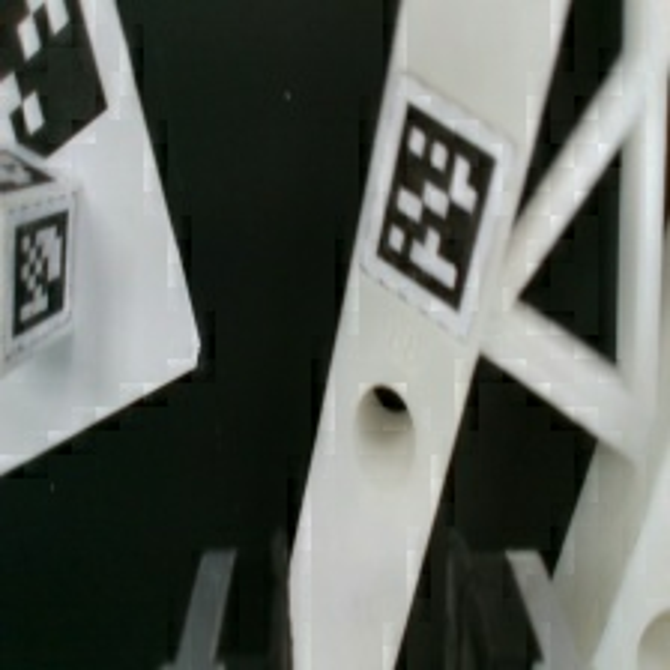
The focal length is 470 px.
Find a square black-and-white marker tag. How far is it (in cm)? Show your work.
Location: (435, 213)
Opposite edges: (373, 195), (493, 219)
Span in pixels = √((493 - 373)² + (219 - 195)²) = 122 px
Real span ≈ 2.6 cm
Depth = focal length × real span / span in pixels = 470 × 2.6 / 122 = 10.0 cm
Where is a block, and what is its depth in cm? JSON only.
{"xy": [37, 207], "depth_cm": 14.0}
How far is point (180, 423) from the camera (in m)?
0.16
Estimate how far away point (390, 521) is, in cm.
11.8
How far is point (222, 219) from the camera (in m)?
0.15
